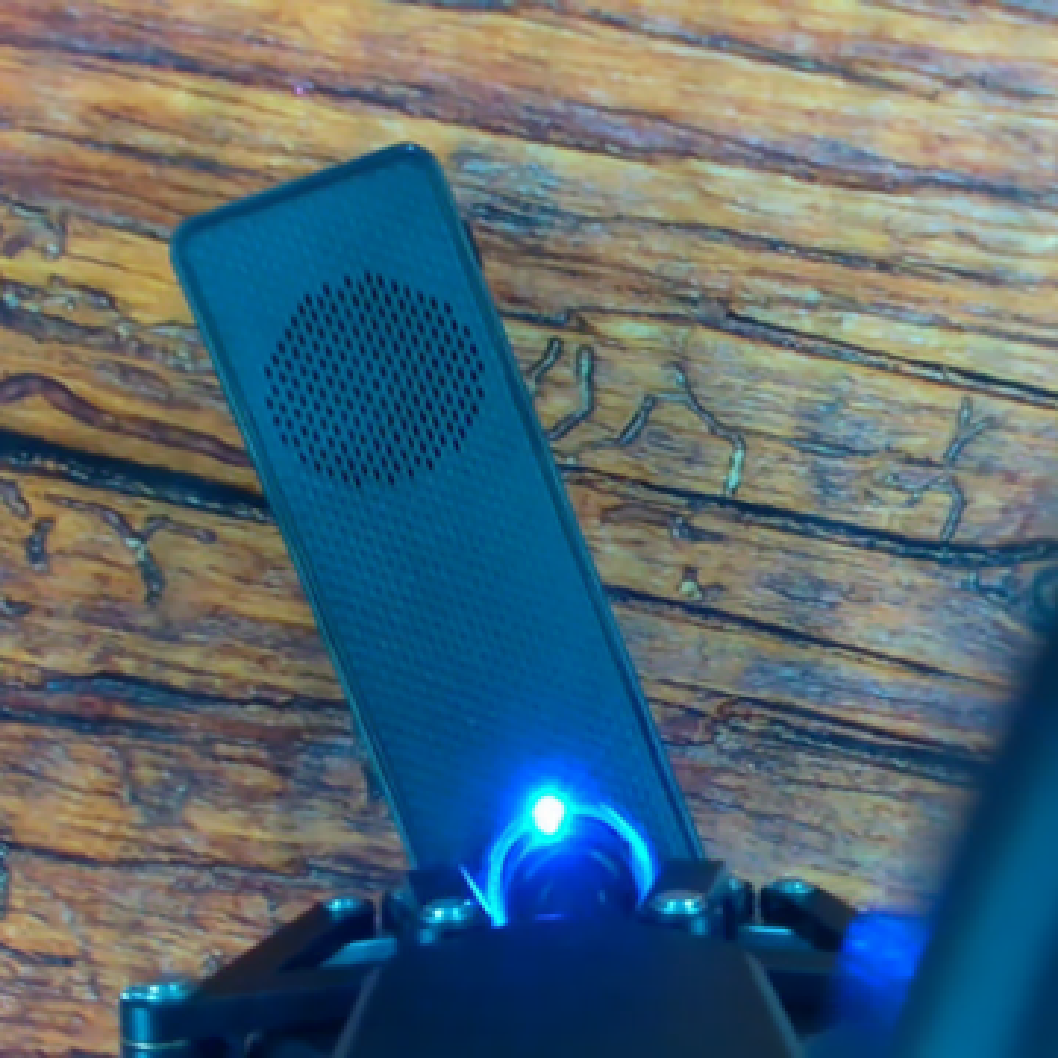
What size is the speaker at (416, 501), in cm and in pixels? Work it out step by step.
Actual size ≈ 13.7 cm
Opposite edges: (296, 182), (530, 801)
Apparent size = sqrt((530 - 296)^2 + (801 - 182)^2) = 662 px
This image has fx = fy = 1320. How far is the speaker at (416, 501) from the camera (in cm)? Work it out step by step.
Depth = focal length * actual size / apparent size = 1320 * 13.7 / 662 = 27.3 cm
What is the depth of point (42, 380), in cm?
33.2
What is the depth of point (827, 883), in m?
0.343
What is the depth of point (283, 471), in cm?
27.6
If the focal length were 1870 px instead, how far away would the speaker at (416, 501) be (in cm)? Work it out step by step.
Depth = focal length * actual size / apparent size = 1870 * 13.7 / 662 = 38.7 cm
